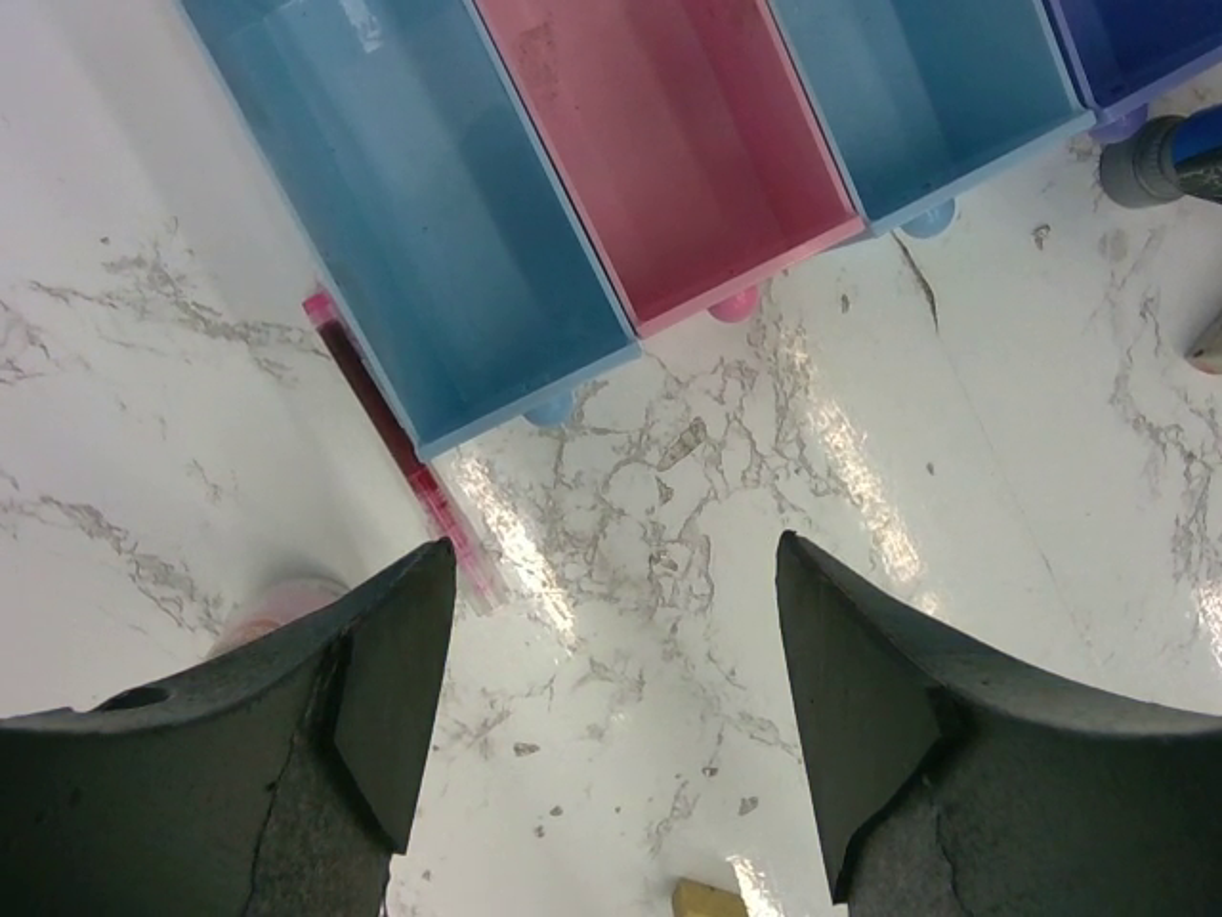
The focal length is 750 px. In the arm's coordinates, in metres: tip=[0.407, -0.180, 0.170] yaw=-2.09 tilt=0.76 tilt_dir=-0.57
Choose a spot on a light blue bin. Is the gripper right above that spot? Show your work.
Light blue bin: pixel (413, 170)
Spot straight below the gripper: (599, 459)
Gap right in the picture ≈ -0.068 m
Gap up in the picture ≈ 0.110 m
Picture right, in the arm's axes = (cos(yaw), sin(yaw)) = (cos(-2.09), sin(-2.09)) = (-0.496, -0.868)
Picture up, in the arm's axes = (-sin(yaw), cos(yaw)) = (0.868, -0.496)
Move = gap right · picture right + gap up · picture up = -0.068 · (-0.496, -0.868) + 0.110 · (0.868, -0.496) = (0.129, 0.004) m
New position = tip + move = (0.407, -0.180) + (0.129, 0.004) = (0.536, -0.176) m
Length of the move = √(0.129² + 0.004²) = 0.129 m
Lined up (within 0.02 m)? 0.129 ≥ 0.02, so no
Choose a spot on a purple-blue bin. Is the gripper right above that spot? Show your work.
Purple-blue bin: pixel (1131, 48)
Spot straight below the gripper: (599, 459)
Gap right in the picture ≈ 0.201 m
Gap up in the picture ≈ 0.156 m
Picture right, in the arm's axes = (cos(yaw), sin(yaw)) = (cos(-2.09), sin(-2.09)) = (-0.496, -0.868)
Picture up, in the arm's axes = (-sin(yaw), cos(yaw)) = (0.868, -0.496)
Move = gap right · picture right + gap up · picture up = 0.201 · (-0.496, -0.868) + 0.156 · (0.868, -0.496) = (0.036, -0.252) m
New position = tip + move = (0.407, -0.180) + (0.036, -0.252) = (0.443, -0.432) m
Length of the move = √(0.036² + (-0.252)²) = 0.255 m
Lined up (within 0.02 m)? 0.255 ≥ 0.02, so no
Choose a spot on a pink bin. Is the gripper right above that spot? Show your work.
Pink bin: pixel (669, 106)
Spot straight below the gripper: (599, 459)
Gap right in the picture ≈ 0.027 m
Gap up in the picture ≈ 0.134 m
Picture right, in the arm's axes = (cos(yaw), sin(yaw)) = (cos(-2.09), sin(-2.09)) = (-0.496, -0.868)
Picture up, in the arm's axes = (-sin(yaw), cos(yaw)) = (0.868, -0.496)
Move = gap right · picture right + gap up · picture up = 0.027 · (-0.496, -0.868) + 0.134 · (0.868, -0.496) = (0.103, -0.090) m
New position = tip + move = (0.407, -0.180) + (0.103, -0.090) = (0.510, -0.270) m
Length of the move = √(0.103² + (-0.090)²) = 0.137 m
Lined up (within 0.02 m)? 0.137 ≥ 0.02, so no
